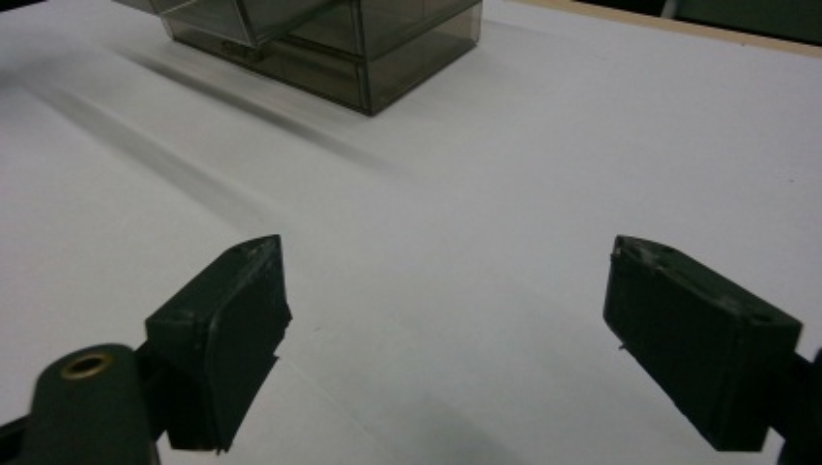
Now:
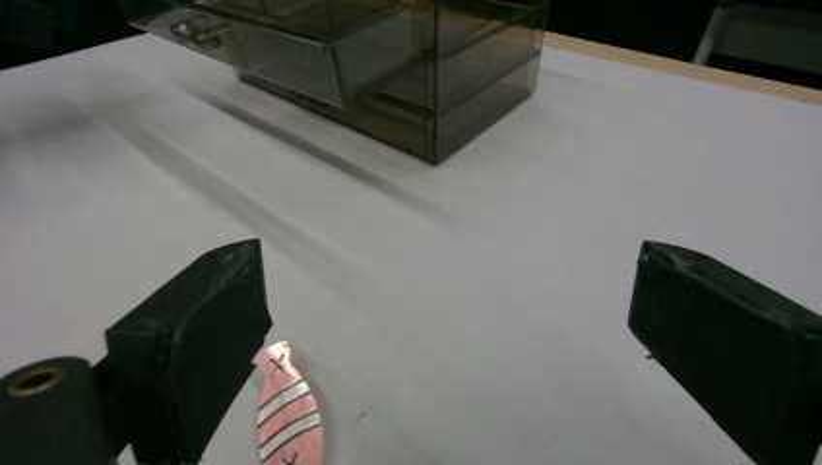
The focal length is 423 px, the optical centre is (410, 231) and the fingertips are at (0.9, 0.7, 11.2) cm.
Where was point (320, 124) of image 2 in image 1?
[256, 81]
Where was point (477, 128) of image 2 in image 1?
[417, 79]
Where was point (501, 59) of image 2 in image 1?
[437, 5]
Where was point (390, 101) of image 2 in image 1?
[321, 50]
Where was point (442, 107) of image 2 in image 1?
[373, 52]
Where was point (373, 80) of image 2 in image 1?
[287, 20]
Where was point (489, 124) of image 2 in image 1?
[430, 75]
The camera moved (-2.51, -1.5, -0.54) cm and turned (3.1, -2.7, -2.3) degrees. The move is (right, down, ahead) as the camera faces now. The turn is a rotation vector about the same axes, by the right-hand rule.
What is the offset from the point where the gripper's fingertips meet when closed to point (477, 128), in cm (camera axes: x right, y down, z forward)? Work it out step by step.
Same point in image 1: (417, 79)
Lens distortion: small
With the camera's turn undone = (417, 79) rotated by (-3.1, 2.7, 2.3) degrees = (442, 105)
Disparity in x = 442 - 477 = -35 px
Pixels from centre = 442 - 410 = 32 px
Depth = (focal length * move right - pixels from centre * move ahead) / disparity = (423 * (-2.51) - 32 * (-0.54)) / (-35) = (-1061.73 - (-17.28)) / (-35) = -1044.45 / (-35) = 29.8 cm
Right of the camera = (x - centre x) * depth / focal length = (477 - 410) * 29.8 / 423 = 4.7 cm
Down from the camera = (y - centre y) * depth / focal length = (128 - 231) * 29.8 / 423 = -7.3 cm
From the fingertips = (right, down, depth) - fingertips = (4.7, -7.3, 29.8) - (0.9, 0.7, 11.2) = (3.8, -8.0, 18.6) cm
Would closing now pinch that exact spot? no
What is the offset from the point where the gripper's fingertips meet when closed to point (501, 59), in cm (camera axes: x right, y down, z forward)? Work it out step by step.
Same point in image 1: (437, 5)
Lens distortion: small
With the camera's turn undone = (437, 5) rotated by (-3.1, 2.7, 2.3) degrees = (465, 34)
Disparity in x = 465 - 501 = -36 px
Pixels from centre = 465 - 410 = 55 px
Depth = (focal length * move right - pixels from centre * move ahead) / disparity = (423 * (-2.51) - 55 * (-0.54)) / (-36) = (-1061.73 - (-29.7)) / (-36) = -1032.03 / (-36) = 28.7 cm
Right of the camera ~ 6.2 cm
Down from the camera ~ -11.8 cm
From the fingertips = (right, down, depth) - fingertips = (6.2, -11.8, 28.7) - (0.9, 0.7, 11.2) = (5.3, -12.5, 17.5) cm
Would closing now pinch that exact spot? no
